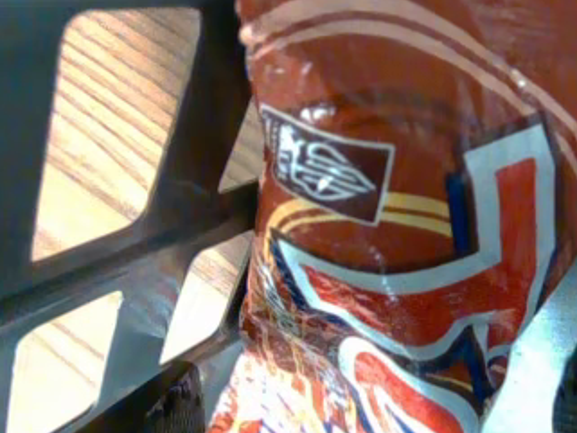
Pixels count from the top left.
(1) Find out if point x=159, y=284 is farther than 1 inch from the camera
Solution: yep
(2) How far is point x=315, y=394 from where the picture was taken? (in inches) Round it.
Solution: about 4 inches
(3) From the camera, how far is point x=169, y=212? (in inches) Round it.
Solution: about 3 inches
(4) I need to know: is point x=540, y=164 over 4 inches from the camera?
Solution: nope
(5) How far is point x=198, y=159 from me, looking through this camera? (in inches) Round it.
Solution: about 3 inches
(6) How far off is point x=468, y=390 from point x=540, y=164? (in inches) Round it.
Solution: about 1 inch
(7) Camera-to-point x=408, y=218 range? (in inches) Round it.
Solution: about 2 inches
